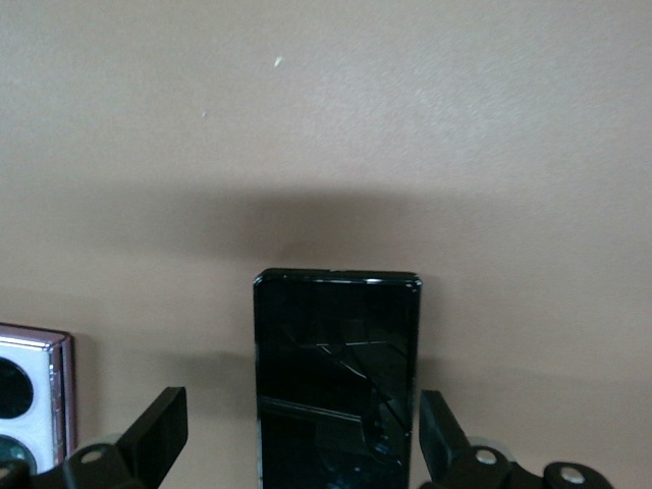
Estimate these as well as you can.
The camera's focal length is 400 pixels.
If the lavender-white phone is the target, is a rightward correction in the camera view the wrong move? yes
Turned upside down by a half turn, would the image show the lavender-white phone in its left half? no
